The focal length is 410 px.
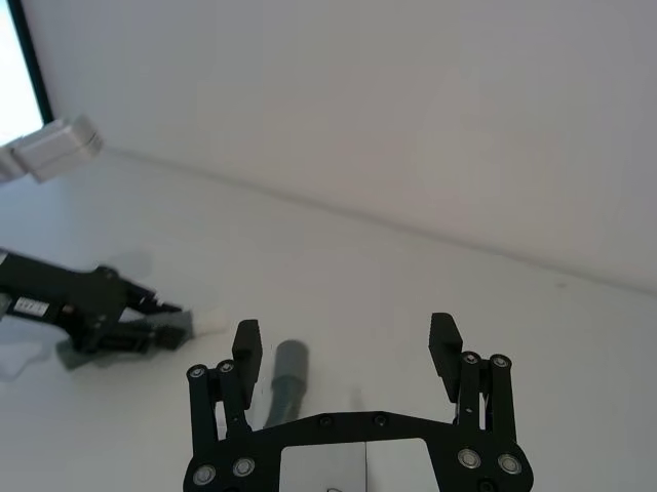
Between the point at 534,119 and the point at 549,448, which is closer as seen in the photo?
the point at 549,448

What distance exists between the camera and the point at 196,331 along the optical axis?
37.6 cm

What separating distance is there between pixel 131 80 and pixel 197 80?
4.59 inches

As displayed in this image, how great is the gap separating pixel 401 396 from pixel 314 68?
15.70 inches

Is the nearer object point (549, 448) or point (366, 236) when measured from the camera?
point (549, 448)

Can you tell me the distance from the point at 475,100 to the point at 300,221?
0.261m

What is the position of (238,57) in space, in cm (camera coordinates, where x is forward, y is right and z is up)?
(53.5, -12.2, 25.2)

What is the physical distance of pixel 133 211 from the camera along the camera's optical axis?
53.9cm

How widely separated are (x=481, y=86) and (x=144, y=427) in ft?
1.541

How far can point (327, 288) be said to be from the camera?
44.5 centimetres

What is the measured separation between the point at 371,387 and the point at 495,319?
166mm

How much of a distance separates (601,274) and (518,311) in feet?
0.516

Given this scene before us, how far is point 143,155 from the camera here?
673 millimetres

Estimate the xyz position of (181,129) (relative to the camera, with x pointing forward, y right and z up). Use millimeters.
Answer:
(621, -231, 181)

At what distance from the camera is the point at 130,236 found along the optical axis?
0.497 m

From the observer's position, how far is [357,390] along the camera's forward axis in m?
0.327

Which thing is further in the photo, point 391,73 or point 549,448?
point 391,73

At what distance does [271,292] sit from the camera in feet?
1.429

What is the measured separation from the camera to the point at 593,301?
0.447 meters

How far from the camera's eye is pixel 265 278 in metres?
0.455

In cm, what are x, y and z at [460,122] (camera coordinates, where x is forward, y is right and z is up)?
(48.1, 15.5, 14.8)
